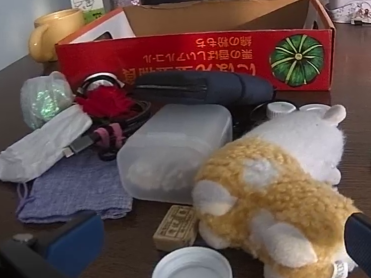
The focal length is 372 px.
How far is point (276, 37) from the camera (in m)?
0.38
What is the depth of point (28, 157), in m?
0.29
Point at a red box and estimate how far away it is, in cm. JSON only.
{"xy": [205, 53], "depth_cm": 39.6}
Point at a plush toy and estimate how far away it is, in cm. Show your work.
Pixel: (274, 192)
Opposite edges: (196, 215), (342, 195)
Size in pixels = √((342 - 196)² + (215 - 195)²) = 147 px
True size ≈ 7.9 cm
Depth = focal length × true size / size in pixels = 372 × 7.9 / 147 = 20.0 cm
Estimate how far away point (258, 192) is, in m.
0.18
